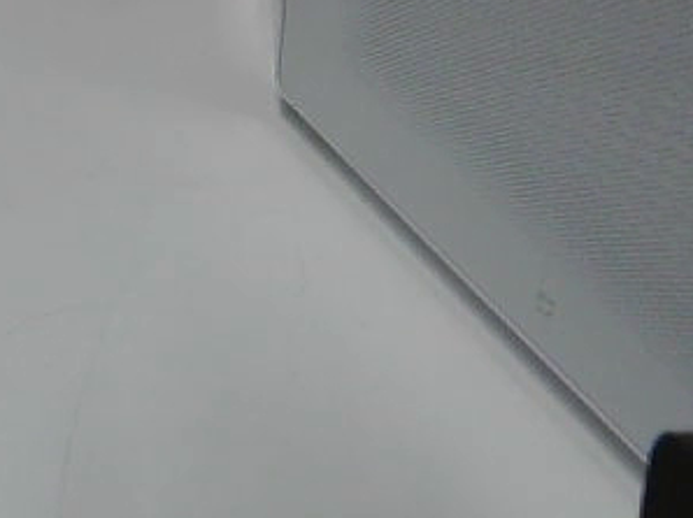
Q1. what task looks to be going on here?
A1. No clear task is visible, and nothing is seen being gripped.

Q2. Say whether the spot at 447,117 sits closer to the lens than the white dotted panel at 612,101 does. Answer in JSON.
A2. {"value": false}

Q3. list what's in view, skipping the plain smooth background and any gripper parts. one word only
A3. Panel

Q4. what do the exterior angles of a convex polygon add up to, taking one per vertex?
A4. They add up to 360 degrees.

Q5. Can you tell if the spot at 3,38 is more than 12 inches away from the camera? Answer in JSON.
A5. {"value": true}

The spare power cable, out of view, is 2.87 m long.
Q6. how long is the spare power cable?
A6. 2.87 m

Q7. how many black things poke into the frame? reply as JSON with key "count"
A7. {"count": 1}

